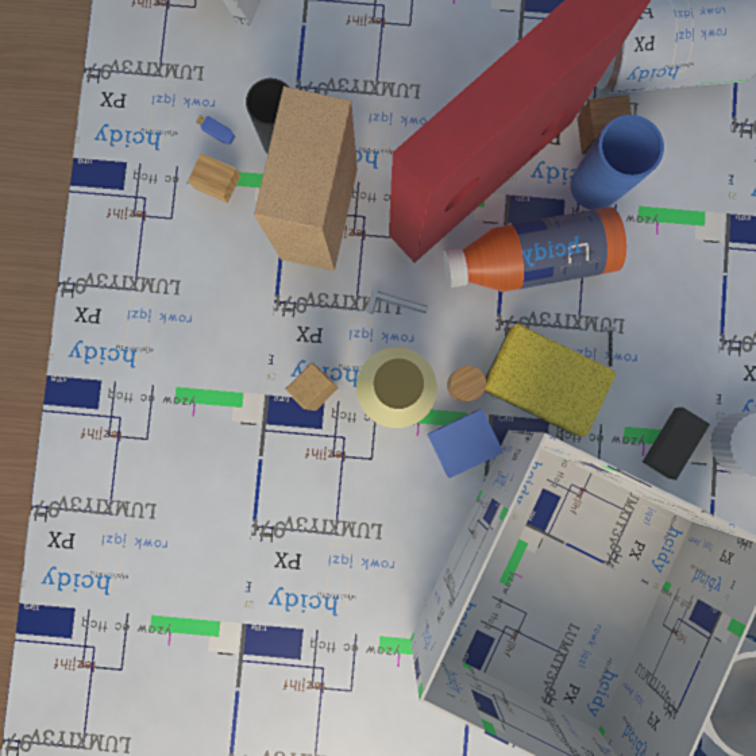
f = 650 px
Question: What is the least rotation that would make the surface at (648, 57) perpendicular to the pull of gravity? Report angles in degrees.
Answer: 43

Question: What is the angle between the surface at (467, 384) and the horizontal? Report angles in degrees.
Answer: 0

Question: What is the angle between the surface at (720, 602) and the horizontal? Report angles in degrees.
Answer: 90

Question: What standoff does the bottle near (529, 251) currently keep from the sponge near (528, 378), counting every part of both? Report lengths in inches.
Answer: 1

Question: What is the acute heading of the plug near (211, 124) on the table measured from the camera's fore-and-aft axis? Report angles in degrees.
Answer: 56

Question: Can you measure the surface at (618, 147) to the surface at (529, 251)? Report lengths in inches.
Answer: 5

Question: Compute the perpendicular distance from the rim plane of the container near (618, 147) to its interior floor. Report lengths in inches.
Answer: 3

